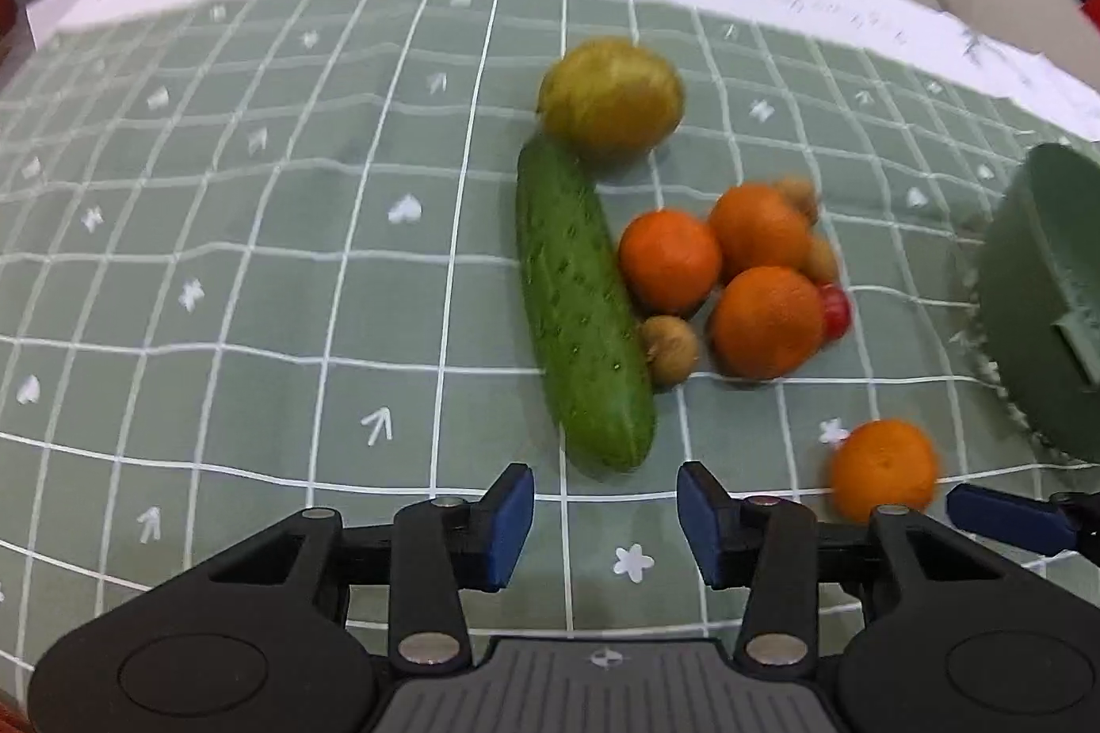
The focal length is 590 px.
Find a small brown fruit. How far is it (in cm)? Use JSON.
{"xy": [669, 350], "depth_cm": 22.2}
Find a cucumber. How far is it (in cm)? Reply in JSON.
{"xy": [581, 308], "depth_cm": 20.9}
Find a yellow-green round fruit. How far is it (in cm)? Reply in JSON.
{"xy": [612, 94], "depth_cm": 24.5}
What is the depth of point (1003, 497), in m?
0.166
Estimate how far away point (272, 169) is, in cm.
25.2
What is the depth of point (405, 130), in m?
0.278
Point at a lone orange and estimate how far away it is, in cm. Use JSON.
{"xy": [883, 472], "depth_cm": 19.9}
